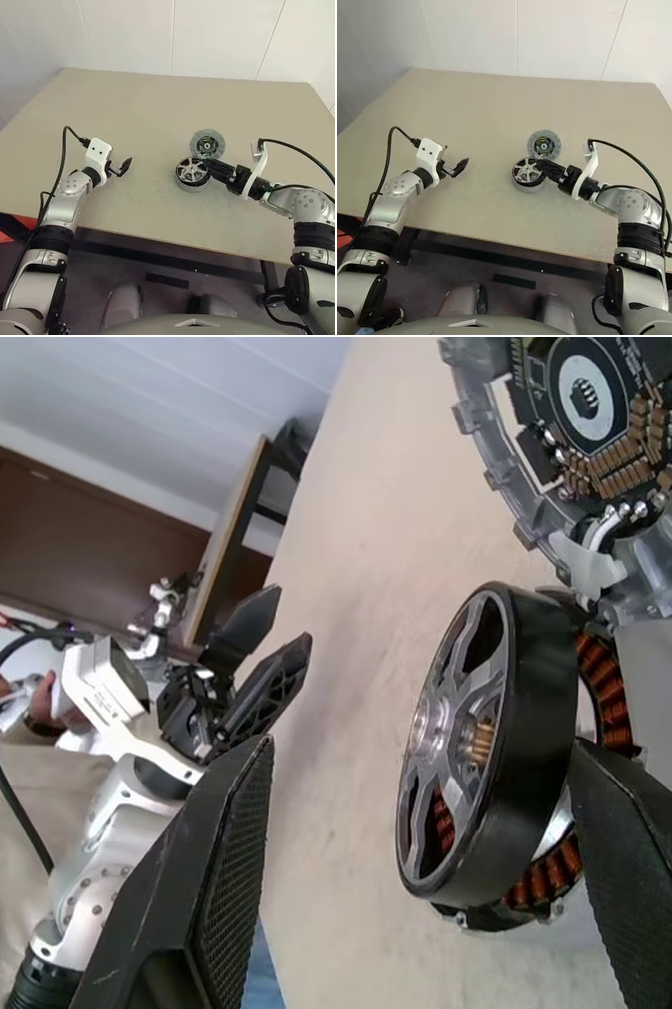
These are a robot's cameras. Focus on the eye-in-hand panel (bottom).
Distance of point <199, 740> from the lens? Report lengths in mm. 300 mm
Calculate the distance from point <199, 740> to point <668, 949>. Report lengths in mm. 261 mm
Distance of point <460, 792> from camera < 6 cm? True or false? false
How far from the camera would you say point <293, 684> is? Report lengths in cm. 29.1 cm
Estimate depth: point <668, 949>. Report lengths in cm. 6.6 cm
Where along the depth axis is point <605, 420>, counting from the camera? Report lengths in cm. 10.1 cm
